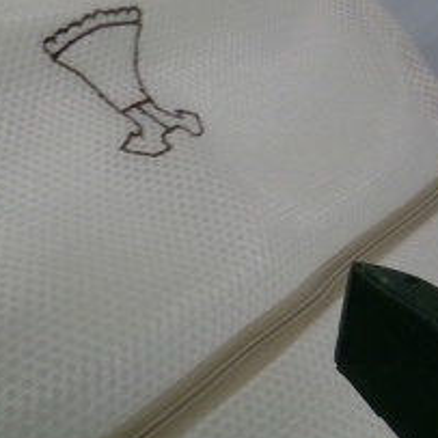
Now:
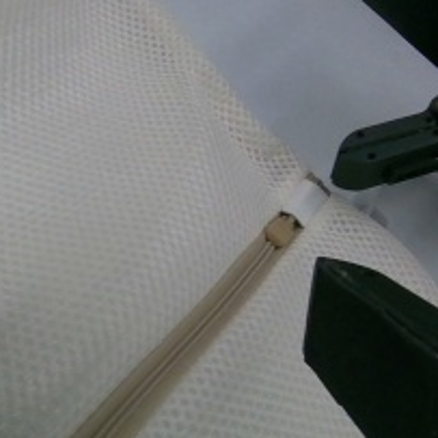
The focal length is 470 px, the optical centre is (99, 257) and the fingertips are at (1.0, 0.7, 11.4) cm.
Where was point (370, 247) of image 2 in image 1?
out of view
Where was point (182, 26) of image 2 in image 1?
[387, 6]
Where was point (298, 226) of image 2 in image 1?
out of view
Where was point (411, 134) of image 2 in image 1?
out of view
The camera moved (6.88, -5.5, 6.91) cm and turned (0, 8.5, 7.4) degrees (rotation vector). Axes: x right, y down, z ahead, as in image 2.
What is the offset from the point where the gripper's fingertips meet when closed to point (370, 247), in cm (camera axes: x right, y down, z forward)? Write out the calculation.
Same point in image 1: out of view, so can't triangulate
Estimated depth ≈ 21.9 cm
Right of the camera = (x − centre x) × depth / focal length = (370 − 99) × 21.9 / 470 = 12.6 cm
Down from the camera = (y − centre y) × depth / focal length = (247 − 257) × 21.9 / 470 = -0.5 cm
From the fingertips = (right, down, depth) − fingertips = (12.6, -0.5, 21.9) − (1.0, 0.7, 11.4) = (11.6, -1.2, 10.5) cm
Is that point where the fingertips would close? no
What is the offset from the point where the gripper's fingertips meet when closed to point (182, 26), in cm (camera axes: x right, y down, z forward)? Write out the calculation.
Same point in image 1: (387, 6)
Lens distortion: small
Without the rotation = (387, 6) rotated by (0, -8.5, -7.4) degrees = (267, -5)
Parallax in x = 267 − 182 = 85 px
Pixels from centre = 267 − 99 = 168 px
Depth = (focal length × move right − pixels from centre × move ahead) / parallax = (470 × 6.88 − 168 × 6.91) / 85 = (3233.6 − 1160.88) / 85 = 2072.72 / 85 = 24.4 cm
Right of the camera = (x − centre x) × depth / focal length = (182 − 99) × 24.4 / 470 = 4.3 cm
Down from the camera = (y − centre y) × depth / focal length = (26 − 257) × 24.4 / 470 = -12.0 cm
From the fingertips = (right, down, depth) − fingertips = (4.3, -12.0, 24.4) − (1.0, 0.7, 11.4) = (3.3, -12.7, 13.0) cm
Is that point where the fingertips would close? no
